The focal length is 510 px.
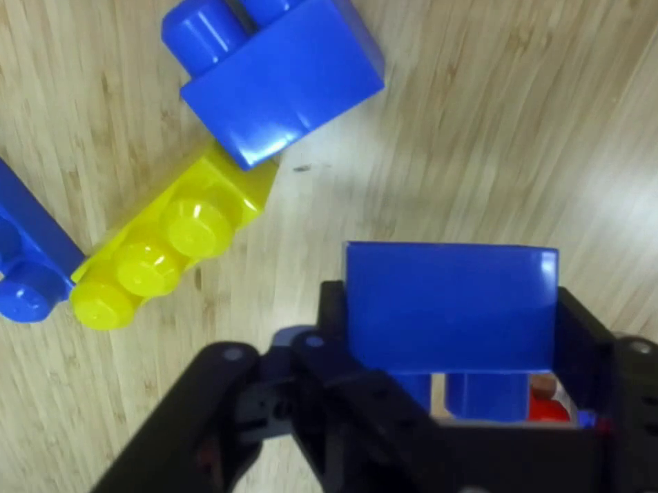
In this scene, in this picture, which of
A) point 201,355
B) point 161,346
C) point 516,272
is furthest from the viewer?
point 161,346

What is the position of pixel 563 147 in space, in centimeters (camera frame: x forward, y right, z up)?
(20.9, 9.9, 4.2)

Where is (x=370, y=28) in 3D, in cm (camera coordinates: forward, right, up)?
(19.0, 1.6, 8.2)

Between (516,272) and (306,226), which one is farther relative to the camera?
(306,226)

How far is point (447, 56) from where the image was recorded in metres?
0.193

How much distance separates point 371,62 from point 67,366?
0.929 feet

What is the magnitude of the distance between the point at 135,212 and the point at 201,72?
74mm

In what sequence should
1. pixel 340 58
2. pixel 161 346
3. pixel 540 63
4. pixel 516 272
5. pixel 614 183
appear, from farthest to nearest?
pixel 161 346 > pixel 614 183 > pixel 540 63 > pixel 340 58 > pixel 516 272

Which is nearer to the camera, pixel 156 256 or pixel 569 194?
pixel 156 256

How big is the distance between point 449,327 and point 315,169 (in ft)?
0.377

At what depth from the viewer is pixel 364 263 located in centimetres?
13.5

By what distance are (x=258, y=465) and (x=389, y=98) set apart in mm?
296

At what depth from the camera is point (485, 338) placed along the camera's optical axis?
0.138m

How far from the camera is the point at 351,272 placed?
13.5cm

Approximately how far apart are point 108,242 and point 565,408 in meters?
0.269

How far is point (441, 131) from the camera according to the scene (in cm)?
21.1

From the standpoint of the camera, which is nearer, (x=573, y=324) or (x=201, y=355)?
(x=201, y=355)

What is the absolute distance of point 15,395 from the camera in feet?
1.191

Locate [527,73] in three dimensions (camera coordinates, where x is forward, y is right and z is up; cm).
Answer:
(19.3, 7.7, 6.7)

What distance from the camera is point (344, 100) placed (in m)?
0.175

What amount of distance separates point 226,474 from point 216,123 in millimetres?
123

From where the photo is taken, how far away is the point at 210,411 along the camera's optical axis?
0.313 feet

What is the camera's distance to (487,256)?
0.452 ft
